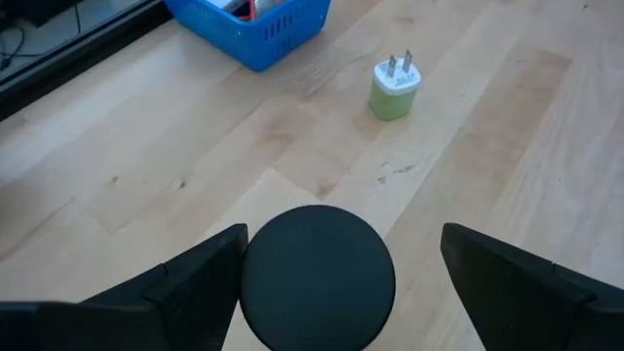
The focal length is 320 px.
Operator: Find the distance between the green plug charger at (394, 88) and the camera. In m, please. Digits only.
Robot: 0.224
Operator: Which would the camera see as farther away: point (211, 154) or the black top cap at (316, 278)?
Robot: point (211, 154)
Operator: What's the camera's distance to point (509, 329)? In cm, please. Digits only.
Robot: 7.5
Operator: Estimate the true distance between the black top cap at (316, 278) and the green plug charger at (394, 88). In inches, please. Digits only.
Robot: 6.8
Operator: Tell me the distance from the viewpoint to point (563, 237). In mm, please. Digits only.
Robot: 197
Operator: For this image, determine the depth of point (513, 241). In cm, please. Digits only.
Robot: 19.7
